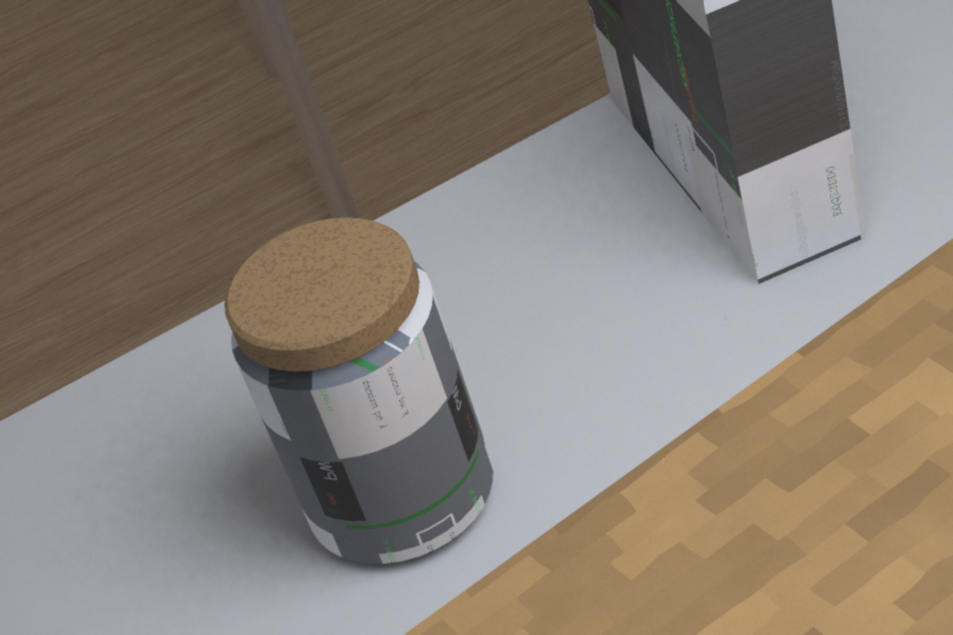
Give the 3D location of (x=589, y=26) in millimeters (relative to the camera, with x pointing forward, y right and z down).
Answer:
(2225, 130, -335)

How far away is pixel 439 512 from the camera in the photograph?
78.1cm

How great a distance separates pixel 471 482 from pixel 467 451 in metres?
0.015

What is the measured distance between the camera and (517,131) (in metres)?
2.107

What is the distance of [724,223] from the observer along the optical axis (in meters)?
0.884

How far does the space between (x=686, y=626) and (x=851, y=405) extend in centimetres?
12.8

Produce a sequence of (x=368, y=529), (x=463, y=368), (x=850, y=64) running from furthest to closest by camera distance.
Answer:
(x=850, y=64) → (x=463, y=368) → (x=368, y=529)

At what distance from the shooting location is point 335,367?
72.5 cm

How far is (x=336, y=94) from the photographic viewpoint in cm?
224.8

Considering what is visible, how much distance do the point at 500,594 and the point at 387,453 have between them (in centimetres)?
7.5

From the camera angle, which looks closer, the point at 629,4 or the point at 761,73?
the point at 761,73

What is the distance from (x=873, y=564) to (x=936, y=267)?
0.169m

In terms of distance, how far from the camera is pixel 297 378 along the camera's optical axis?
0.728 m

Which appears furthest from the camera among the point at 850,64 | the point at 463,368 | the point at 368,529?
the point at 850,64

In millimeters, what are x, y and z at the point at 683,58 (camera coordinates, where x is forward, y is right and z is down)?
(833, 89, -112)

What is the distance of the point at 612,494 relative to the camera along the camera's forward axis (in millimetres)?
797

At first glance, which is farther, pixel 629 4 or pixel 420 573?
pixel 629 4

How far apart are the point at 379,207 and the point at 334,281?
1331mm

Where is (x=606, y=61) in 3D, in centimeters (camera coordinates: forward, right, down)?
(97.5, 6.5, -12.9)

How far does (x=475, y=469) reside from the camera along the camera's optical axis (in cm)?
79.1

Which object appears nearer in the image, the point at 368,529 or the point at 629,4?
the point at 368,529

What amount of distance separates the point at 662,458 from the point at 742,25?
181 mm

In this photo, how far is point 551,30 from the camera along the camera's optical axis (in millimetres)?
2238
